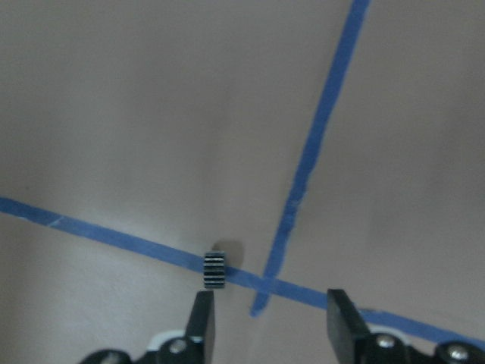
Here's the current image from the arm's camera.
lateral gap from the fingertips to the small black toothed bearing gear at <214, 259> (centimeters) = 3.0 left
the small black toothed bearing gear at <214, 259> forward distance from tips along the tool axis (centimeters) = 5.6
